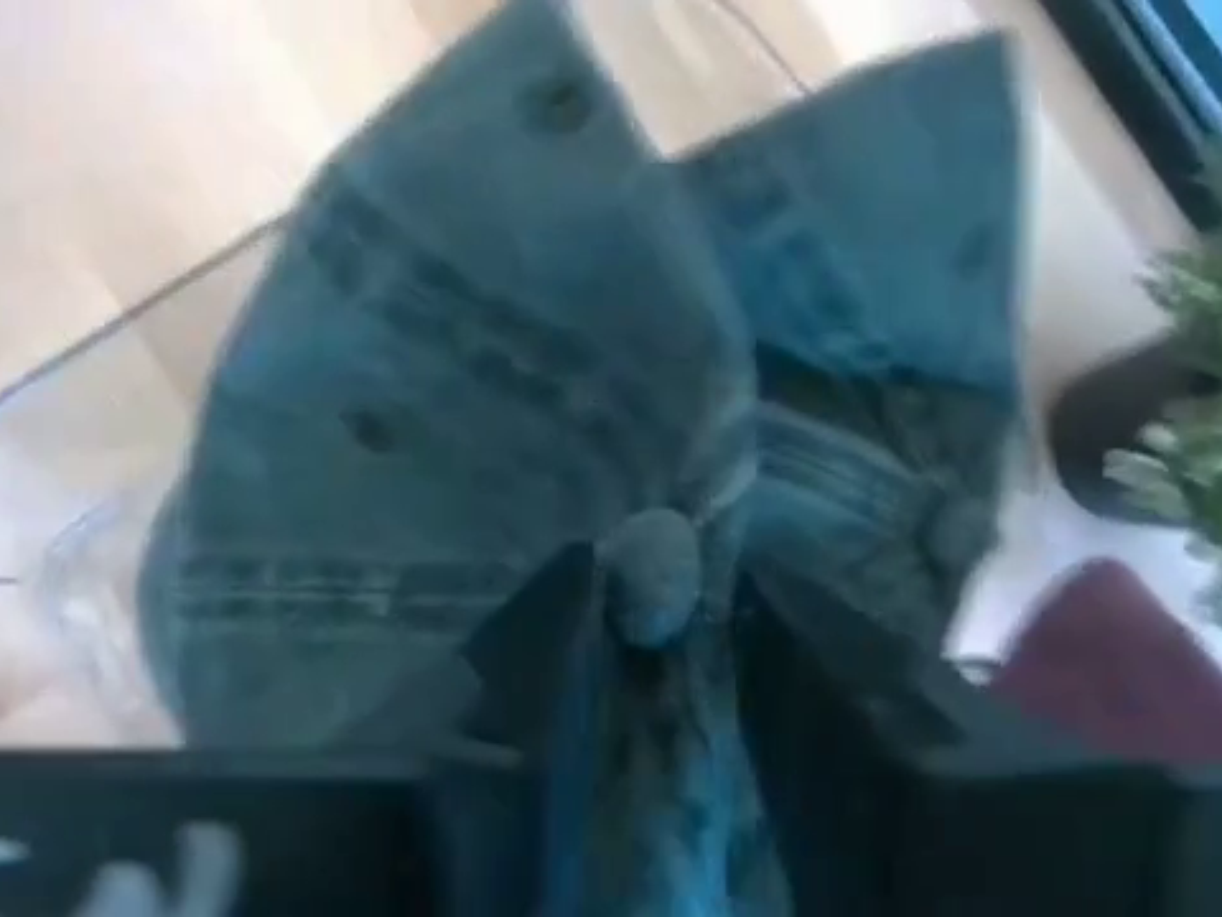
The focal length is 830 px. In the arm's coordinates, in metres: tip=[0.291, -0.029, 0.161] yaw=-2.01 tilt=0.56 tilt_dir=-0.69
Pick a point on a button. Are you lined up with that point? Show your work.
Button: pixel (650, 574)
Going straight down, the gripper lands at: (675, 599)
Offset right in the picture ~ -0.006 m
Offset up in the picture ~ 0.003 m
Picture right, in the arm's axes = (cos(yaw), sin(yaw)) = (cos(-2.01), sin(-2.01)) = (-0.425, -0.905)
Picture up, in the arm's axes = (-sin(yaw), cos(yaw)) = (0.905, -0.425)
Move = offset right * picture right + offset up * picture up = -0.006 * (-0.425, -0.905) + 0.003 * (0.905, -0.425) = (0.005, 0.004) m
Target = tip + move = (0.291, -0.029) + (0.005, 0.004) = (0.296, -0.025) m
Distance to move = sqrt(0.005**2 + 0.004**2) = 0.006 m
Lined up (within 0.02 m)? 0.006 < 0.02, so yes
